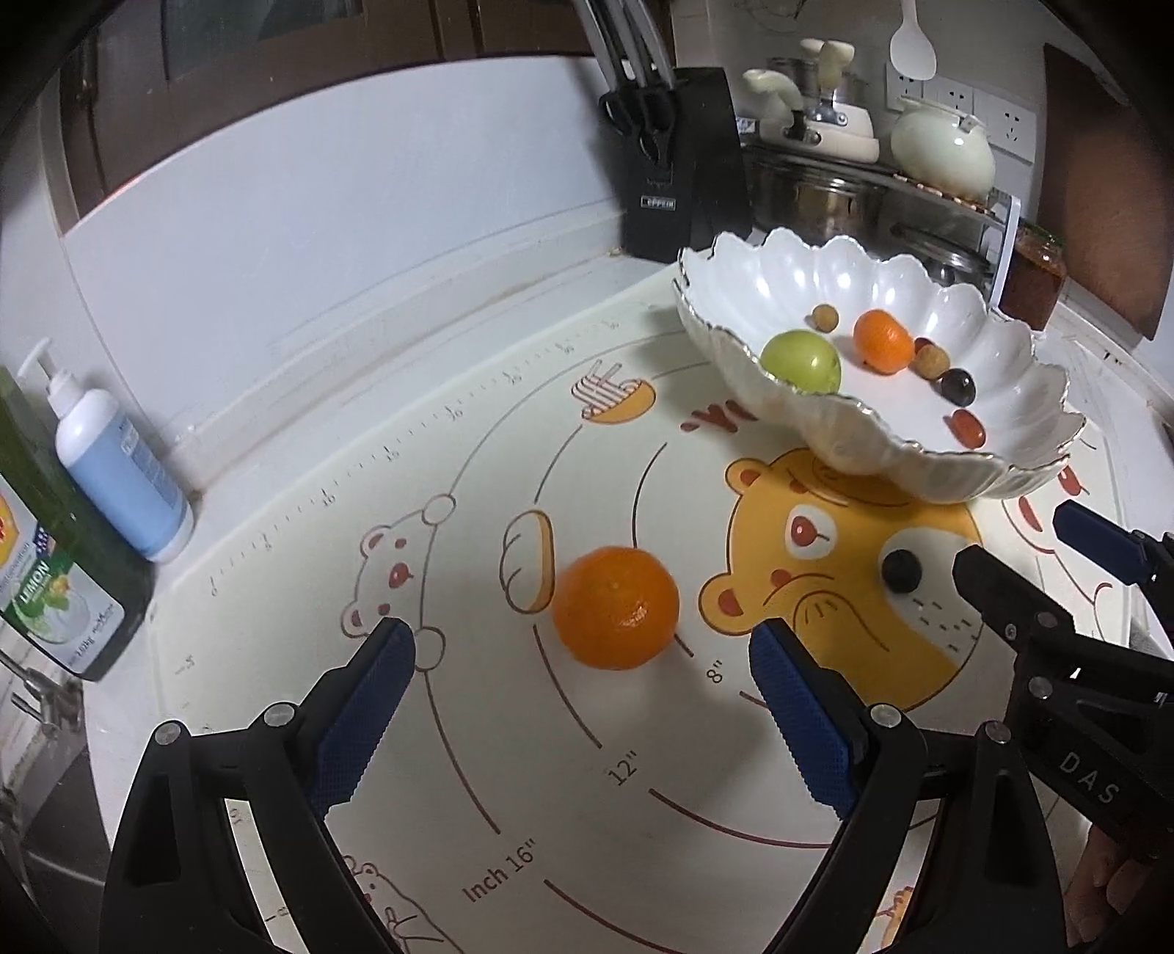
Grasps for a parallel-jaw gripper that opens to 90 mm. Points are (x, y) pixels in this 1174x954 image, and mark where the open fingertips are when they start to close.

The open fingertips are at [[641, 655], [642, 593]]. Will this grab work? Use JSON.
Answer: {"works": false, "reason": "too_narrow"}

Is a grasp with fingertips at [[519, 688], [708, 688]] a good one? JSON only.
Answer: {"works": false, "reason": "slips"}

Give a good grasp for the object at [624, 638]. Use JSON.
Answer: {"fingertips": [[529, 630], [704, 614]]}

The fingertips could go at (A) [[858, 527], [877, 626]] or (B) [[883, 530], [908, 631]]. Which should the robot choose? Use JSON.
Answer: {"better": "B", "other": "slips"}

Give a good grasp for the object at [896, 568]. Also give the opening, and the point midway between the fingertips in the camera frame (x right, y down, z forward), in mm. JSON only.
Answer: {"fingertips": [[866, 548], [928, 606]], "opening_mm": 43, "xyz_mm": [145, 36, 168]}

